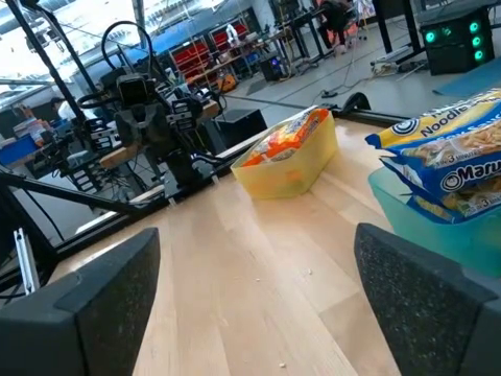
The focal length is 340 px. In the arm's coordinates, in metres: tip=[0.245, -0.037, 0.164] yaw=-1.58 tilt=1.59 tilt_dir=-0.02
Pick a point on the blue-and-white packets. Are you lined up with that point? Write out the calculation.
Blue-and-white packets: at (467, 157)
Spot straight below the gripper: below the picture
Error right in the picture: about 0.155 m
Error up in the picture: about 0.156 m
Picture right, in the arm's axes = (cos(yaw), sin(yaw)) = (cos(-1.58), sin(-1.58)) = (-0.009, -1.000)
Picture up, in the arm's axes = (-sin(yaw), cos(yaw)) = (1.000, -0.009)
Move = error right * picture right + error up * picture up = 0.155 * (-0.009, -1.000) + 0.156 * (1.000, -0.009) = (0.155, -0.156) m
Target = tip + move = (0.245, -0.037) + (0.155, -0.156) = (0.400, -0.193) m
Length of the move = sqrt(0.155^2 + (-0.156)^2) = 0.220 m
Lined up (within 0.02 m)? 0.220 >= 0.02, so no
